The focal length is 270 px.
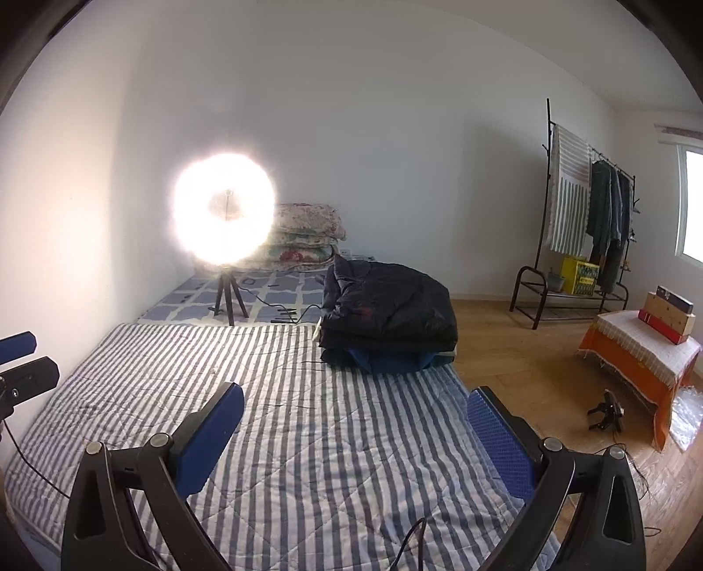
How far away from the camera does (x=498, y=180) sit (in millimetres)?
1719

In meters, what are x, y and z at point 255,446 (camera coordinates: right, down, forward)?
(-0.153, 0.232, 0.356)

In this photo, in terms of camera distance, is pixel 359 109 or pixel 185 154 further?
pixel 359 109

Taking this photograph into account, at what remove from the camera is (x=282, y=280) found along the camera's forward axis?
1.081 metres

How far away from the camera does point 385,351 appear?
1.746ft

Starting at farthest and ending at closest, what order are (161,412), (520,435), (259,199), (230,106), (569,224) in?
(569,224), (230,106), (259,199), (161,412), (520,435)

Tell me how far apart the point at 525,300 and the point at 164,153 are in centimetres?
267.6

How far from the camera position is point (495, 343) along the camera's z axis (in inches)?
55.07

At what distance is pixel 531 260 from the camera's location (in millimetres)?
2030

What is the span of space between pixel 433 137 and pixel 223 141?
1.351 metres

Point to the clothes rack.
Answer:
(547, 175)

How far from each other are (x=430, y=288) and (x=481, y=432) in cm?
51.5

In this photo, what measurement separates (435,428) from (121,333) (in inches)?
32.02

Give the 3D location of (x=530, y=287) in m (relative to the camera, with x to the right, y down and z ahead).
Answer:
(1.385, -0.089, 1.789)

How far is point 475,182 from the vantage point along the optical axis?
5.615 ft

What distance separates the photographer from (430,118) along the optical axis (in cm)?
148.9

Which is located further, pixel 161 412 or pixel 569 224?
pixel 569 224

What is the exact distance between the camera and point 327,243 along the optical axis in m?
1.280
